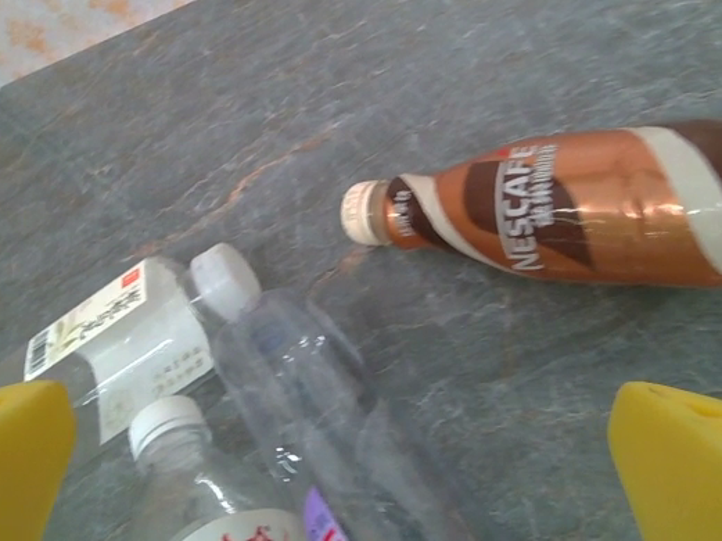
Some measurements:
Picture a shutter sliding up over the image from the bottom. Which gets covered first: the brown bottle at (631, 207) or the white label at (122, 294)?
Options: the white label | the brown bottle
the white label

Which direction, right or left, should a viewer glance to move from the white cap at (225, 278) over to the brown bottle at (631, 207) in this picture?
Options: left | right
right

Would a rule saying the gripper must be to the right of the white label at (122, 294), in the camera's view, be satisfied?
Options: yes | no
yes

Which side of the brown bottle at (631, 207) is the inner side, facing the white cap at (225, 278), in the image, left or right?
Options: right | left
left

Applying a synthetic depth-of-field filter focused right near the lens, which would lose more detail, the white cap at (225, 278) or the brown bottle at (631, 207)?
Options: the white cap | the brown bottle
the white cap

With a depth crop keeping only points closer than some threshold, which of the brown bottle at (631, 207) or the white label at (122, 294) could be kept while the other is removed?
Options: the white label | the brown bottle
the brown bottle

